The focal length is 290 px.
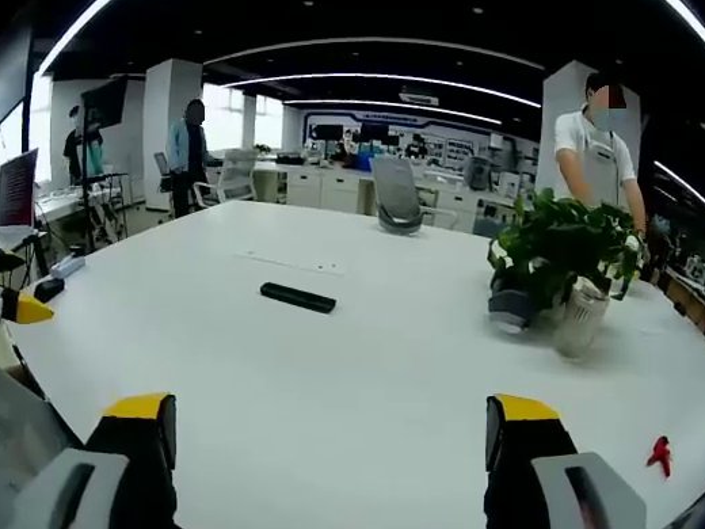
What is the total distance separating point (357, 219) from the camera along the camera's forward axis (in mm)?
1115

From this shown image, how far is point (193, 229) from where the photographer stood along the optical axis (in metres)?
0.857

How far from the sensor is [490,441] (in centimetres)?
8.5

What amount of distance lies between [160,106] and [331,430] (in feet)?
15.117

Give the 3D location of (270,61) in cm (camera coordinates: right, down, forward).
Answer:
(-121.9, -321.3, 354.8)

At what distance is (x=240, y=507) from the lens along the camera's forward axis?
0.579ft

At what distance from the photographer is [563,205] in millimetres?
477

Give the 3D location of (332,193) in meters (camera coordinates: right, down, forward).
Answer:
(-0.185, -0.688, 2.702)

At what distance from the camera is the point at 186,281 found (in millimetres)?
543

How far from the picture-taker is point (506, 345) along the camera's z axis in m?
0.452

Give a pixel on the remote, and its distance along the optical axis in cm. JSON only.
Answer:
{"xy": [297, 297], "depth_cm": 52.7}

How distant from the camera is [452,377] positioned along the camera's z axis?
0.377 m

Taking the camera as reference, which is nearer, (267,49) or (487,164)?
(487,164)

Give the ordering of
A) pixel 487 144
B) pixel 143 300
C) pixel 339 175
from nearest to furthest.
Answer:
pixel 143 300 → pixel 339 175 → pixel 487 144

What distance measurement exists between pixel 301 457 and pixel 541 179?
3269mm

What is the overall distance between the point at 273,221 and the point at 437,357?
768 millimetres

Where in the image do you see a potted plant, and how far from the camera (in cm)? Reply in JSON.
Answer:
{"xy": [560, 263], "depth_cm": 46.2}

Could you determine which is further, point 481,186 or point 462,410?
point 481,186

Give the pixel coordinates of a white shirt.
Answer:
[599,148]

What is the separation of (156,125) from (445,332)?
4550 mm
